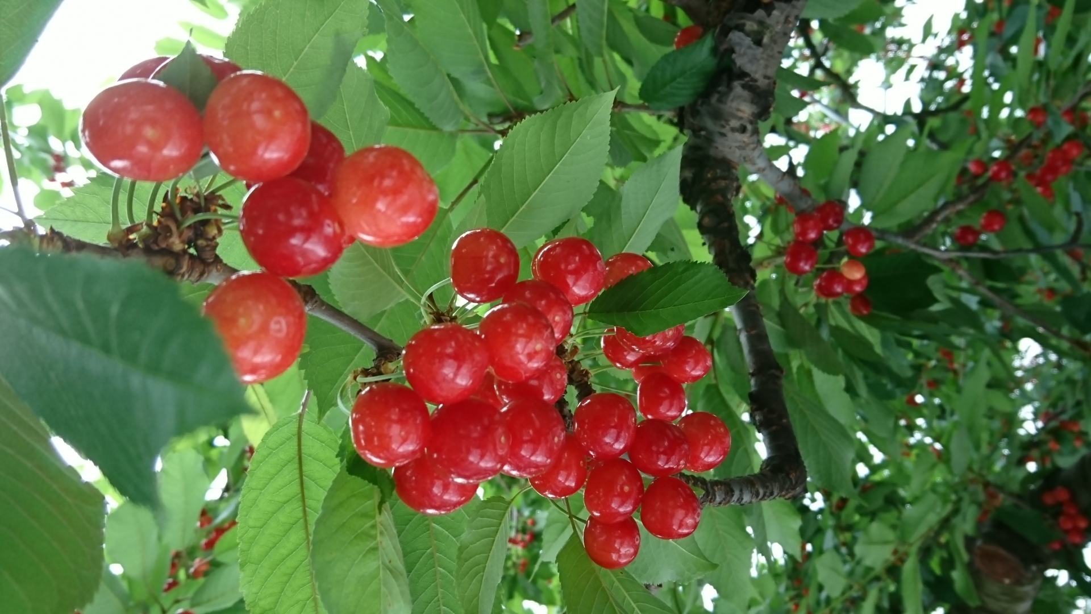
**Question:** Taking depth into account, what's the distance between the green leaf at x=665, y=297 and the red cherry at x=143, y=130, in metres? Just the number.
**Answer:** 0.143

**Question:** Depth to pixel x=110, y=312, please. Measure in metres. Just the number.
**Answer:** 0.129

**Question:** From the cluster of cherries at x=524, y=395, how far is pixel x=110, y=312, in metres? Just the number.
**Answer:** 0.143

**Question:** Between pixel x=373, y=279 and pixel x=158, y=250, how far is it, in metres? Just the number.
**Answer:** 0.074

**Question:** The cluster of cherries at x=524, y=395 is it farther from camera than the red cherry at x=143, y=130? Answer yes or no.
**Answer:** yes

**Question:** depth check: pixel x=158, y=250 vs pixel x=373, y=279, which is farther
**Answer:** pixel x=373, y=279

